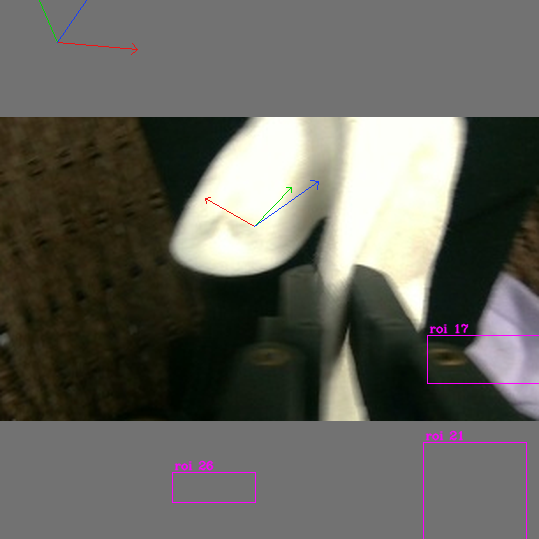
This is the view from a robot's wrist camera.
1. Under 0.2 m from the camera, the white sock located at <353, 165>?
yes
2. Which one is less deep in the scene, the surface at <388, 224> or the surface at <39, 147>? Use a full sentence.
Between the surface at <388, 224> and the surface at <39, 147>, the one that comes first in depth is the surface at <388, 224>.
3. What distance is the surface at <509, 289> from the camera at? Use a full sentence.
The camera is separated from the surface at <509, 289> by 0.159 m.
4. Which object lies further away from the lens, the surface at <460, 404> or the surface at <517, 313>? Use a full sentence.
From the camera's viewpoint, the farther of the surface at <460, 404> and the surface at <517, 313> is the surface at <517, 313>.
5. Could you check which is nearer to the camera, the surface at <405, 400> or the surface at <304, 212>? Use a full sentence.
Comparing how far the surface at <405, 400> and the surface at <304, 212> are from the camera, the nearer is the surface at <405, 400>.
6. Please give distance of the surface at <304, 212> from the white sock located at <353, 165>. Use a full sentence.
The distance from the surface at <304, 212> to the white sock located at <353, 165> is 0.033 m.
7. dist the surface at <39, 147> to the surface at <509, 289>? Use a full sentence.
A string stretched from the surface at <39, 147> to the surface at <509, 289> would measure 0.201 m.
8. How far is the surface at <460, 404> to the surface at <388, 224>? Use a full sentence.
distance from the surface at <460, 404> to the surface at <388, 224> is roughly 0.075 m
